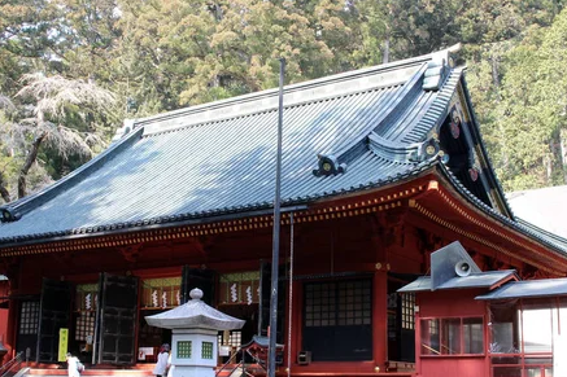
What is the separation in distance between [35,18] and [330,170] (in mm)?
27824

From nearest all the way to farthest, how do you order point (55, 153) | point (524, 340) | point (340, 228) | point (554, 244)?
1. point (524, 340)
2. point (340, 228)
3. point (554, 244)
4. point (55, 153)

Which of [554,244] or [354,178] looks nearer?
[354,178]

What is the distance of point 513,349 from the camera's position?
45.5 feet

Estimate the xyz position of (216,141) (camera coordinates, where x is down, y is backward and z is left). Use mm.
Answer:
(-1347, -23275, 1949)

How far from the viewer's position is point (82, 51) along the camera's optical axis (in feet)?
147

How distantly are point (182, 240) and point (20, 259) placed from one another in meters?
5.90

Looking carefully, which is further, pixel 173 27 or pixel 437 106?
pixel 173 27

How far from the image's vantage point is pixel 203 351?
1213 cm

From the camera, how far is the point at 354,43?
45969mm

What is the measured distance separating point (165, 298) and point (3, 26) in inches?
876

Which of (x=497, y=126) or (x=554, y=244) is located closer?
(x=554, y=244)

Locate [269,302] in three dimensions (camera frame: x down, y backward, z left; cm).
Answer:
(238, -1675, 30)

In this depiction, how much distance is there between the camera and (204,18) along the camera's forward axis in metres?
42.4

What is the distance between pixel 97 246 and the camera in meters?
18.8

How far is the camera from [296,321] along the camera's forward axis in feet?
56.2

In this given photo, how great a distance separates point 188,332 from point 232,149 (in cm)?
1032

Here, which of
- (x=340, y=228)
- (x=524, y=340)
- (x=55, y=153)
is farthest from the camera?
(x=55, y=153)

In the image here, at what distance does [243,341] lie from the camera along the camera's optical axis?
2059cm

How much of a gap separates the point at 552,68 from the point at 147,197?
25.1 meters

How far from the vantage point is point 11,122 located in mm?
32484

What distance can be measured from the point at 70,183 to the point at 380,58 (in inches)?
1017

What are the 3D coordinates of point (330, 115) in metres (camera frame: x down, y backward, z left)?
(-1.93, -21.55, -1.24)
